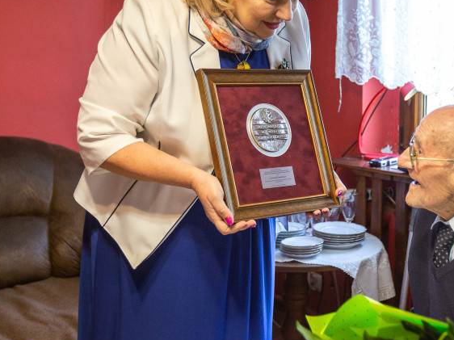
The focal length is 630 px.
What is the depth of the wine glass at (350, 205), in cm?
302.3
